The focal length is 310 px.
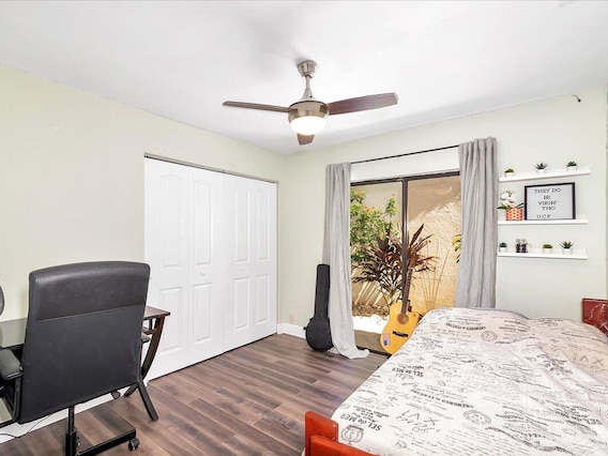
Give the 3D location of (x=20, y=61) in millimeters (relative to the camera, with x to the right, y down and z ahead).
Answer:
(-1914, -1124, 2088)

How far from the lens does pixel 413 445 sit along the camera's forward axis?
1.16 meters

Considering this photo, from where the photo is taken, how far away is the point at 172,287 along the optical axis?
313cm

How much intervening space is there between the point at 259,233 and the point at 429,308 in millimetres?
2231

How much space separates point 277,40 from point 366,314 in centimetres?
321

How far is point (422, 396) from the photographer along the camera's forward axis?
1.51 m

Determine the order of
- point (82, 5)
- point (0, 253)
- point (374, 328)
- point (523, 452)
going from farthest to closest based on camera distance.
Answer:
point (374, 328)
point (0, 253)
point (82, 5)
point (523, 452)

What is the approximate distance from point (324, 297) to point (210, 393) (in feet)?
5.47

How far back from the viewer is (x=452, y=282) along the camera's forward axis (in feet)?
11.1

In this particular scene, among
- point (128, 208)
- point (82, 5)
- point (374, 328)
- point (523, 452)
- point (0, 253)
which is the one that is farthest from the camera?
point (374, 328)

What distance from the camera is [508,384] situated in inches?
65.5

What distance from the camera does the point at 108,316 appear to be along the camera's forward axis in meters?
1.70

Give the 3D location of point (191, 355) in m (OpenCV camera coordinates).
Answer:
(-1.19, 1.35, 3.29)

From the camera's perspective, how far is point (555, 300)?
8.80 feet

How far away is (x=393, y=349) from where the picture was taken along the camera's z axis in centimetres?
340

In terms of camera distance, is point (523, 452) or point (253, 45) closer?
point (523, 452)

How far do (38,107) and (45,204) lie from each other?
0.72 metres

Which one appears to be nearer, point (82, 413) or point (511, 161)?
point (82, 413)

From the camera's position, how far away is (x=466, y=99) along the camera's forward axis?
271 centimetres

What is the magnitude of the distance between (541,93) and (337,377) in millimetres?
3049

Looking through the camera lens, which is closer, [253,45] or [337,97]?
[253,45]

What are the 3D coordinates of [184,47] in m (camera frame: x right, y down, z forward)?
(-0.74, -1.12, 1.94)

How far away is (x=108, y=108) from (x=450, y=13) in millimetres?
2634
